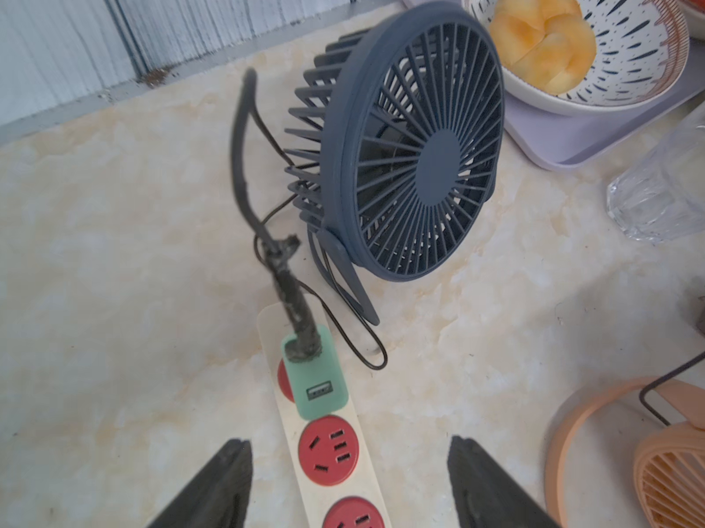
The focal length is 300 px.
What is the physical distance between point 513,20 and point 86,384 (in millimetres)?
423

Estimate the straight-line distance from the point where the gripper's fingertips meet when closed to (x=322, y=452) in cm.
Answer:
9.8

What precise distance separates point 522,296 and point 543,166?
112 mm

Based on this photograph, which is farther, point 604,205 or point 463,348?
point 604,205

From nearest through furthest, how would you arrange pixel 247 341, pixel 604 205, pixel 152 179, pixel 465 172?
pixel 465 172
pixel 247 341
pixel 152 179
pixel 604 205

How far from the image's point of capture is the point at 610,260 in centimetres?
25.7

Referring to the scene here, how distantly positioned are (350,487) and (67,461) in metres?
0.187

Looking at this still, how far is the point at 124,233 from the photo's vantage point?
0.230 metres

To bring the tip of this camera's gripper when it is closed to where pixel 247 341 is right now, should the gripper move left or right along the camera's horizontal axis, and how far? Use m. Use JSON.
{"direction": "left", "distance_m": 0.074}

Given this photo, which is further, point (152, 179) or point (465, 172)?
point (152, 179)

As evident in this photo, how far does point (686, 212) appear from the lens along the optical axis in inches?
9.01

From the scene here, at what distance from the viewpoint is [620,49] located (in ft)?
0.981

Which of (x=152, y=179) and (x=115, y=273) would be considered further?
(x=152, y=179)

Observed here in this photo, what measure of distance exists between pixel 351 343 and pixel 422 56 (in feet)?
0.550

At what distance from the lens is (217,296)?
22.1 centimetres

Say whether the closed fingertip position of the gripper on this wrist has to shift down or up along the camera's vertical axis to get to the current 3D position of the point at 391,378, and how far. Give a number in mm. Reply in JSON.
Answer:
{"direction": "down", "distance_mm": 24}

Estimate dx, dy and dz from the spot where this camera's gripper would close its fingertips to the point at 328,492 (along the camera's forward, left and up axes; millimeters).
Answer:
(89, 12, -81)

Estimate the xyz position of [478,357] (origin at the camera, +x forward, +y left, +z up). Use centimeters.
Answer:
(22.4, -9.4, -6.6)

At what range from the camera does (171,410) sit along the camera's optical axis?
0.640ft

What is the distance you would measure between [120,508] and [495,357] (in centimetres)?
27.2

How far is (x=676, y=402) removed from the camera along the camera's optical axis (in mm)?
173

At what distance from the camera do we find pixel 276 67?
0.291 meters

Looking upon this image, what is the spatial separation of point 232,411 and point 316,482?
72 millimetres

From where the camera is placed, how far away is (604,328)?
23.8 centimetres

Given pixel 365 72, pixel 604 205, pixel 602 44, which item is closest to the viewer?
pixel 365 72

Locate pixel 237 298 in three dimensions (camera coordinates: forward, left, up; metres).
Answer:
(0.222, 0.089, -0.025)

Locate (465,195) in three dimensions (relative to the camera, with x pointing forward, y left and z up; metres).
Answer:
(0.190, -0.071, 0.040)
